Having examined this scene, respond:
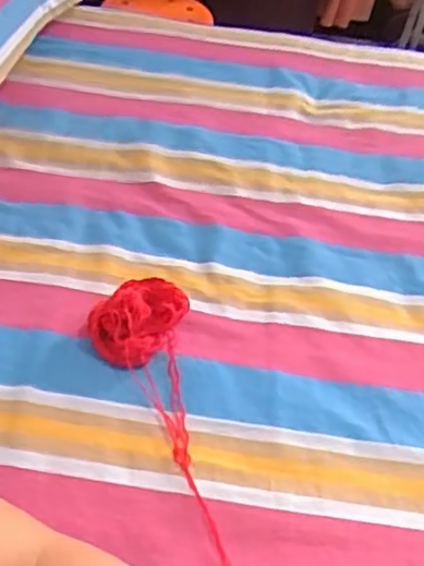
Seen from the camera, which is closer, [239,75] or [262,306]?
[262,306]

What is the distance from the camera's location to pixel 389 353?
672 mm

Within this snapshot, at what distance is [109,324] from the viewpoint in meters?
0.605

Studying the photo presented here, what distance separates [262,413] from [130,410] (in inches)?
4.63

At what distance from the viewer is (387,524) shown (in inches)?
21.49

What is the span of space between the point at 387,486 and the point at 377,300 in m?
0.224

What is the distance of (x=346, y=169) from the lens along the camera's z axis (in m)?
0.886

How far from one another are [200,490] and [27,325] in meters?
0.232

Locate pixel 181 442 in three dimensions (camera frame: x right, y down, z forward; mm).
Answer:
(-26, 136, 567)

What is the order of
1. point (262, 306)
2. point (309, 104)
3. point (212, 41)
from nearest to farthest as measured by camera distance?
point (262, 306) < point (309, 104) < point (212, 41)

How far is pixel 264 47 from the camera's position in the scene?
1.129 meters

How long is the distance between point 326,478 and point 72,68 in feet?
2.446

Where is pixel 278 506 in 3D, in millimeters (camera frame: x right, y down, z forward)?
(54, 181, 540)

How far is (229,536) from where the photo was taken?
0.517m

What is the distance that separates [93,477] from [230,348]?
7.32 inches

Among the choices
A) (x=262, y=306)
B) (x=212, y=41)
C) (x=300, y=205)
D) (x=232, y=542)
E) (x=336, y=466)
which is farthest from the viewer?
(x=212, y=41)

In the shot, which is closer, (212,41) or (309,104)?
(309,104)

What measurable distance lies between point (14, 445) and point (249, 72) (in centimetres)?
74.8

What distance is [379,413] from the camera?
2.021ft

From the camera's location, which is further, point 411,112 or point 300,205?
point 411,112

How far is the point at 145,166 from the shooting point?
2.805 feet

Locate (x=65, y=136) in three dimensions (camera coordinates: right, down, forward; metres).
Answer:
(-0.203, -0.203, 0.925)

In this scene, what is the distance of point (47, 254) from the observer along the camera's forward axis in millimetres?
703
